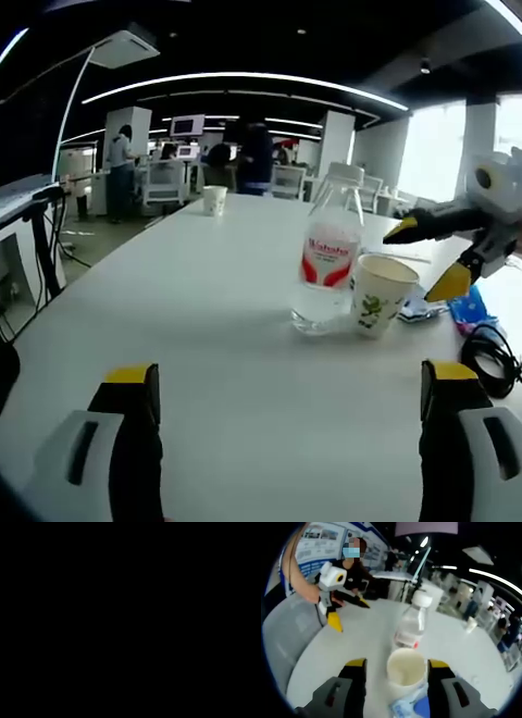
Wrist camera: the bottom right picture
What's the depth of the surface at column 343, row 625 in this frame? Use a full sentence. The picture puts the surface at column 343, row 625 at a depth of 10.9 in.
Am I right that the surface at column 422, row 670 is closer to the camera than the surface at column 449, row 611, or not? Yes.
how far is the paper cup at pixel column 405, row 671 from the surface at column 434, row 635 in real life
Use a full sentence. The estimated distance from the paper cup at pixel column 405, row 671 to the surface at column 434, row 635 is 9.9 in.
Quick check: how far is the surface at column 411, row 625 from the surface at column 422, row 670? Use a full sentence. The estimated distance from the surface at column 422, row 670 to the surface at column 411, row 625 is 3.2 in.
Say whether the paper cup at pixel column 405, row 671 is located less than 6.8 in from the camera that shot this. Yes.
